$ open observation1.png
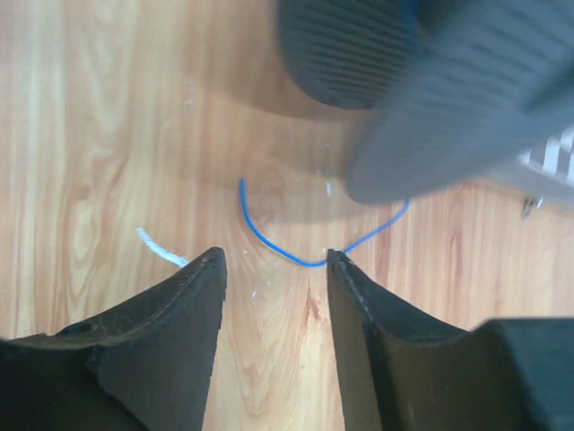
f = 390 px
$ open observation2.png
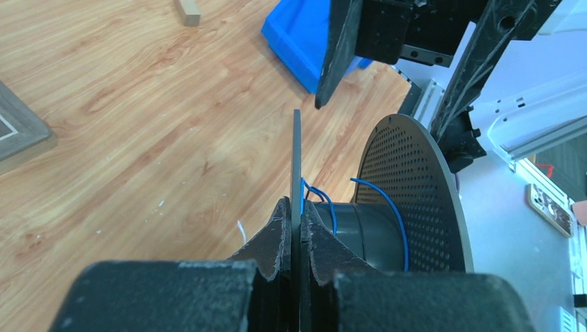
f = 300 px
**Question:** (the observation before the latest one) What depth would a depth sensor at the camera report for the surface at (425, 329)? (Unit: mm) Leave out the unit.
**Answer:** 72

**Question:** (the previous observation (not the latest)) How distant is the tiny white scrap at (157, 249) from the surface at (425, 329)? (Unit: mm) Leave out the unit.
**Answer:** 141

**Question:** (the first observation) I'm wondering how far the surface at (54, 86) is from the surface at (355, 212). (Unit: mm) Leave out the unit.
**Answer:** 179

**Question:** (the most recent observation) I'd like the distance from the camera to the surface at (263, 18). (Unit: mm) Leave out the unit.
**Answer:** 587

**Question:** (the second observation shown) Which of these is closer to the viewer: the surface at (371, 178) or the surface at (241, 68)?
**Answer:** surface at (371, 178)

